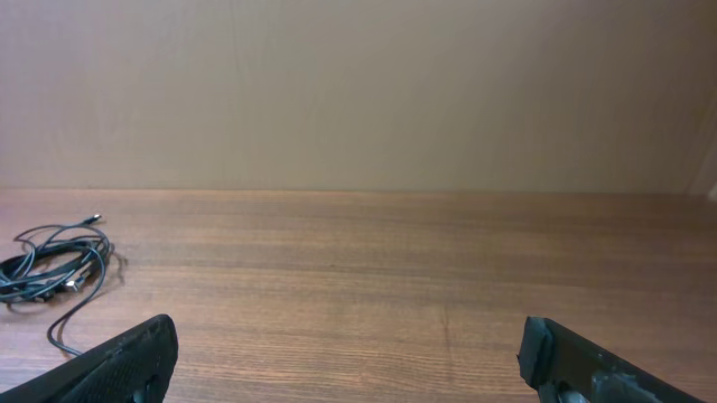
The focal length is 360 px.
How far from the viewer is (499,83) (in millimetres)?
548

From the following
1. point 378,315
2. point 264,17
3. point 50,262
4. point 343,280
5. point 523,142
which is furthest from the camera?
point 523,142

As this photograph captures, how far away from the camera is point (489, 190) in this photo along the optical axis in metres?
0.63

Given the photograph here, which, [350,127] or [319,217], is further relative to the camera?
[350,127]

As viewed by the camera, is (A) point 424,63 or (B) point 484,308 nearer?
(B) point 484,308

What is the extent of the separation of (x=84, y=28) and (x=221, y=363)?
55.5cm

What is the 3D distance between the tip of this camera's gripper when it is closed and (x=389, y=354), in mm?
248

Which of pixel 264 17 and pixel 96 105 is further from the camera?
pixel 96 105

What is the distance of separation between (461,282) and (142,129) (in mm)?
565

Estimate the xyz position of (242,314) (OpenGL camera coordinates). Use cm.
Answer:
(-11.4, -11.5, -36.7)

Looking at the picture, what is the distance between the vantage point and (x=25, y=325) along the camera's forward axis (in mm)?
357

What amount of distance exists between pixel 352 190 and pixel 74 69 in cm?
49.0

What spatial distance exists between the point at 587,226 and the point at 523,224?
3.48 inches

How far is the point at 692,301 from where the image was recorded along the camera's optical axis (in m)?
0.37

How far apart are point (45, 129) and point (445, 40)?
686 mm

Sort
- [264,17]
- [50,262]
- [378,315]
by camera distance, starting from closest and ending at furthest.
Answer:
1. [378,315]
2. [50,262]
3. [264,17]

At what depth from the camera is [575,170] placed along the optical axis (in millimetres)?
604

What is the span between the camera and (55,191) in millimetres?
656

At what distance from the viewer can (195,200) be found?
0.61 metres

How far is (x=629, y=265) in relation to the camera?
1.413 ft

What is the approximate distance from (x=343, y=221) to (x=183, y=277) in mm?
227

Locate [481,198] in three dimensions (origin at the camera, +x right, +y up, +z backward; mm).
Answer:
(210, 3, -604)

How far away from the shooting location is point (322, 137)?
1.978ft

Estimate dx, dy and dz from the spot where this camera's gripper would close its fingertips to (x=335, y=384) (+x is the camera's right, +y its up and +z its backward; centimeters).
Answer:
(-1.5, -11.4, -19.7)

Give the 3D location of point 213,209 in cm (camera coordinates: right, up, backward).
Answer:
(-22.6, -1.5, -57.9)

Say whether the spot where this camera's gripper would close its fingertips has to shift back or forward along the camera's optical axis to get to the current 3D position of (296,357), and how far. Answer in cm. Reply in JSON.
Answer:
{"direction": "forward", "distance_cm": 22.2}

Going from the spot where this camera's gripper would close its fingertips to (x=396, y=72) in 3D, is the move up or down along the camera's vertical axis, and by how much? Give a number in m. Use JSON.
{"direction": "up", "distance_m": 0.229}
